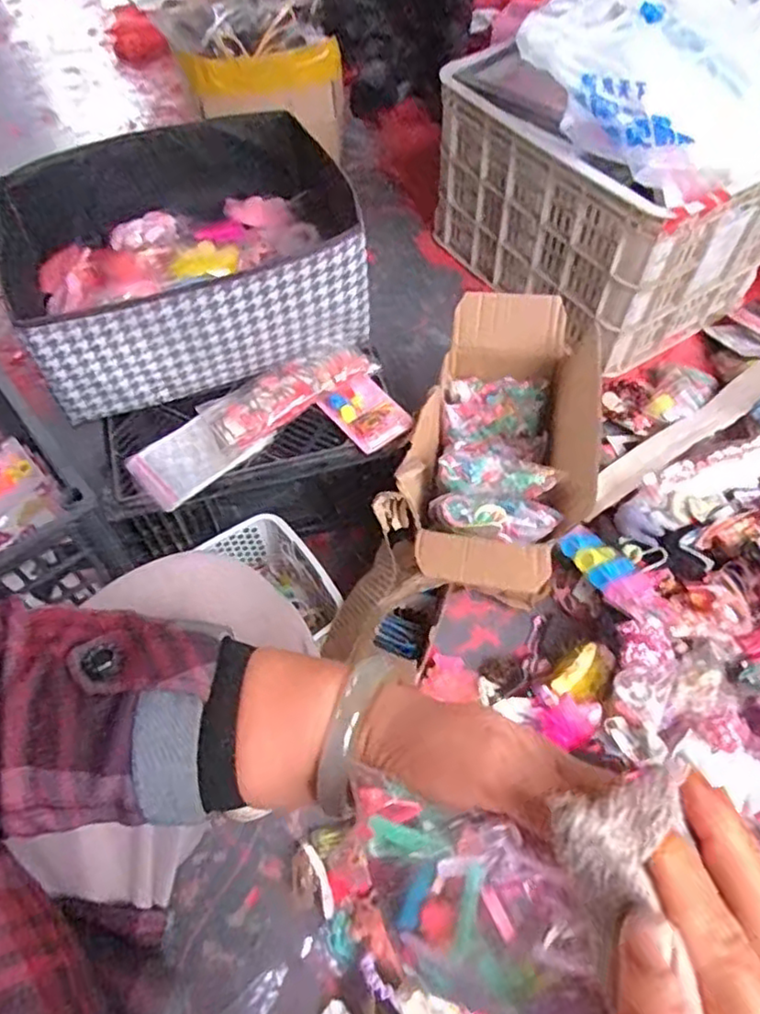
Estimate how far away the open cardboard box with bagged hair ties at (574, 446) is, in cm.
80.4
